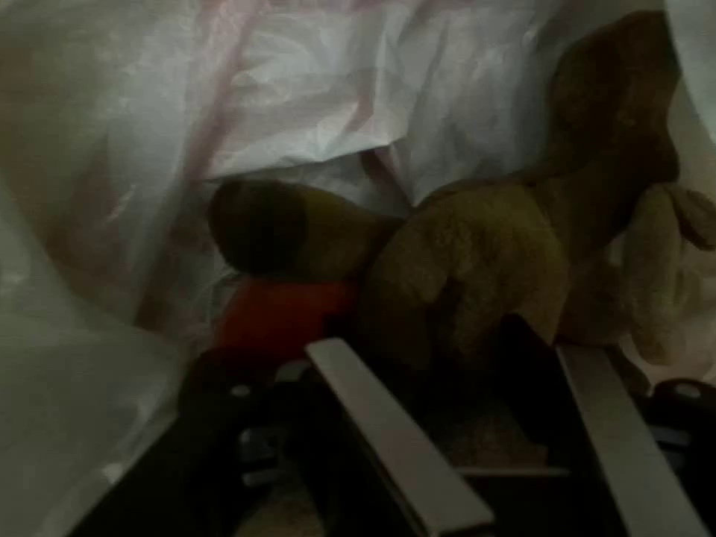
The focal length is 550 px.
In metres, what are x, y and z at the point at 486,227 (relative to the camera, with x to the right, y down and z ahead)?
(0.032, -0.010, 0.141)

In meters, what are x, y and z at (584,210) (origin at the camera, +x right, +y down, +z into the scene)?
(0.063, -0.016, 0.157)

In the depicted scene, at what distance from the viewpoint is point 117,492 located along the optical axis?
83mm

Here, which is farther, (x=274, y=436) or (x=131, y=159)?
(x=131, y=159)

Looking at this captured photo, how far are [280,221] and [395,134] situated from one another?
0.193 feet

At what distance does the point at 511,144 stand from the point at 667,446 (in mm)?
102

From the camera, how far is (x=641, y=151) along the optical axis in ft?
0.52

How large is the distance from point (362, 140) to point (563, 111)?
6.0cm

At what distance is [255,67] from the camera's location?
17.3 cm

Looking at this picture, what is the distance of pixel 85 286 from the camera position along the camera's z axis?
0.513 ft

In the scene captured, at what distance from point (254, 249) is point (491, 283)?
0.201ft

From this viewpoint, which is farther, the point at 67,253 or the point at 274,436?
the point at 67,253

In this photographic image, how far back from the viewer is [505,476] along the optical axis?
96mm

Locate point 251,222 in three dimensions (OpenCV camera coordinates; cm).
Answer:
(-2.7, -1.2, 13.7)

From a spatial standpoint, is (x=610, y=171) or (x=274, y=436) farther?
(x=610, y=171)

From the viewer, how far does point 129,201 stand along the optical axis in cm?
16.0

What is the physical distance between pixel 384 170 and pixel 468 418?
0.09 metres

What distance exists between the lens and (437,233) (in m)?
0.14

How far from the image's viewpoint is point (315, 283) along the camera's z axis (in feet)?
0.48

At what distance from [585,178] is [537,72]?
4.6cm

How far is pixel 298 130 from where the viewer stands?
17.4cm
